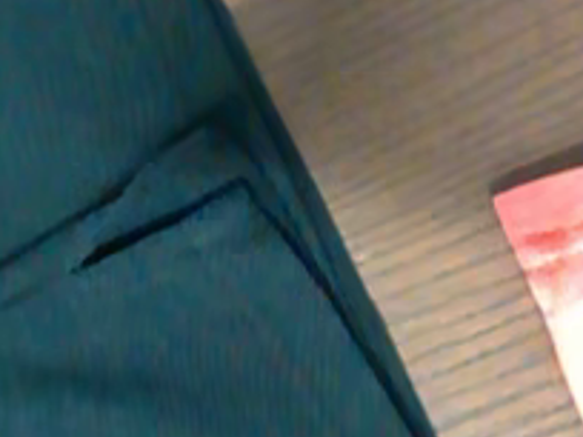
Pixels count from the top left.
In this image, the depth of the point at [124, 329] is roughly 223 mm.
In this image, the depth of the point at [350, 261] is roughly 223 mm.
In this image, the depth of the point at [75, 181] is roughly 227 mm.
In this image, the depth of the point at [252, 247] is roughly 224 mm.
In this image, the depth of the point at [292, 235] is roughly 224 mm.
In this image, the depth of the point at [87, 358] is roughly 223 mm.
